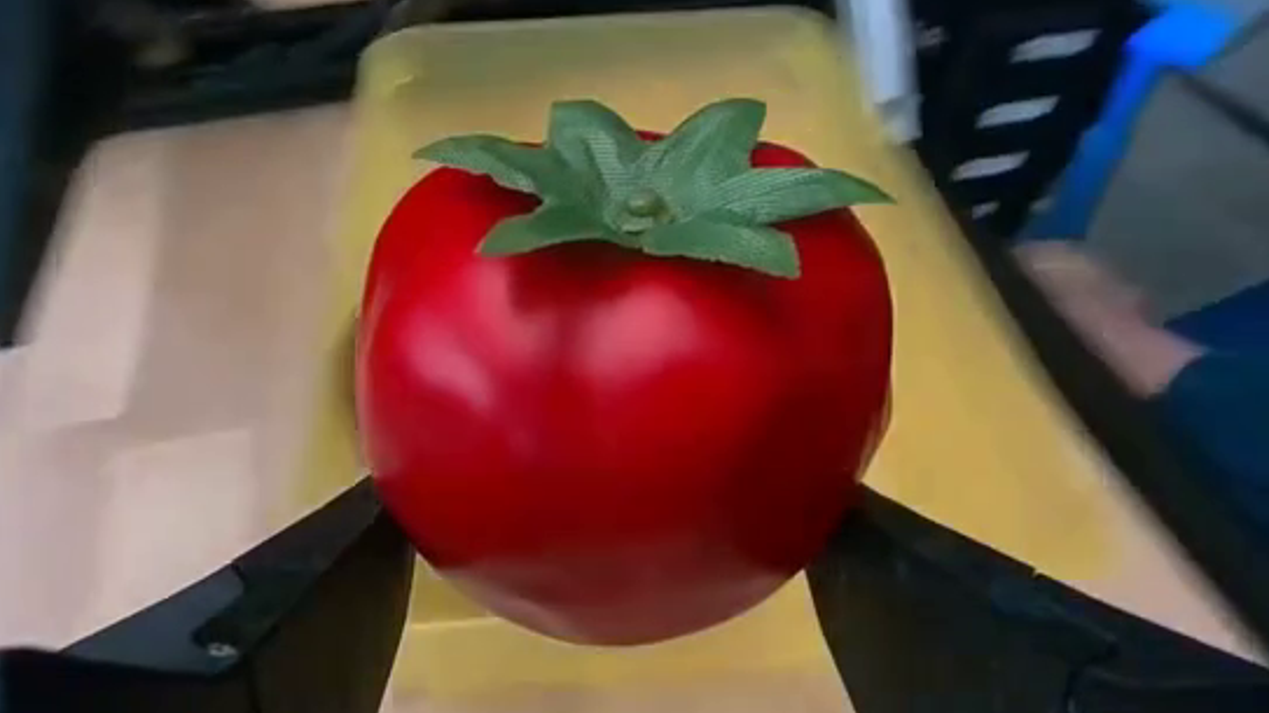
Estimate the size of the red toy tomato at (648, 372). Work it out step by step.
Physical span ~ 5.9 cm
Edges: (358, 377), (889, 369)
Span in the image = sqrt((889 - 358)**2 + (377 - 369)**2) = 531 px
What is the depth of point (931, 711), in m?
0.076
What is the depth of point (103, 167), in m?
0.374
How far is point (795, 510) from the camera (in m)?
0.081
